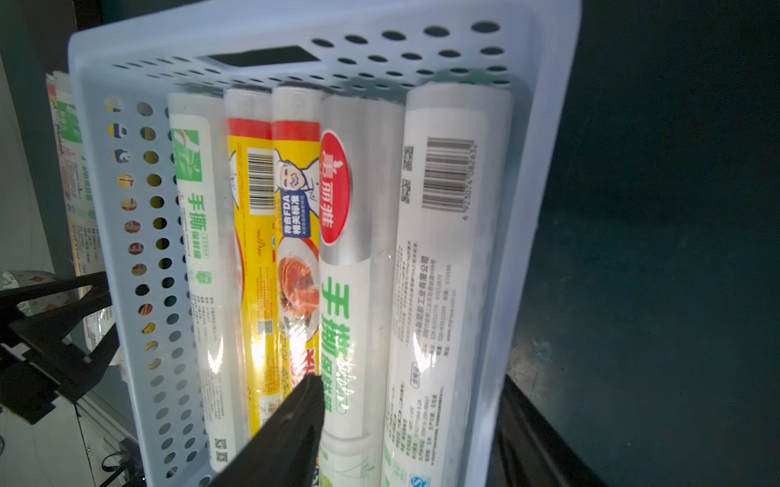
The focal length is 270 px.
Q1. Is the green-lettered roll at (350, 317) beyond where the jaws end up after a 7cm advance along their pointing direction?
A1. no

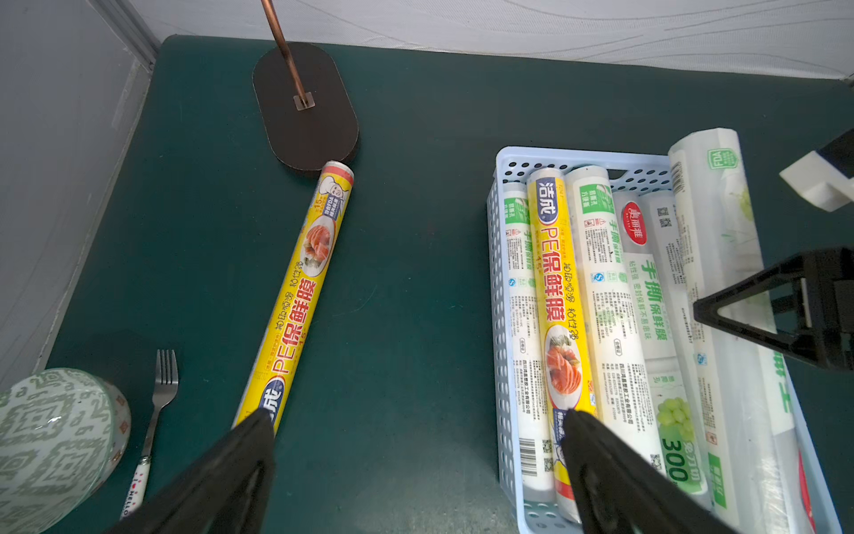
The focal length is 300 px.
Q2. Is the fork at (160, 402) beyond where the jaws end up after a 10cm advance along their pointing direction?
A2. yes

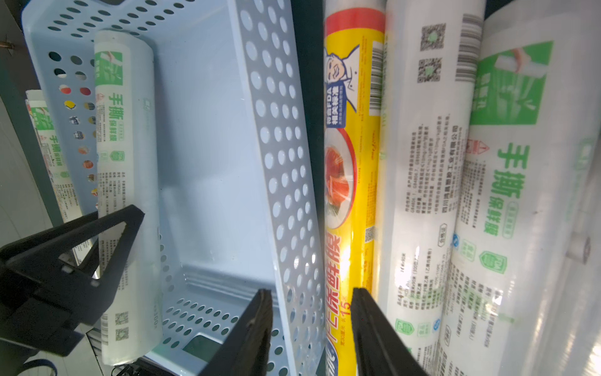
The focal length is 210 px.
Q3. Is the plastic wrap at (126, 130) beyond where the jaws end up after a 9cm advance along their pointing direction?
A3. yes

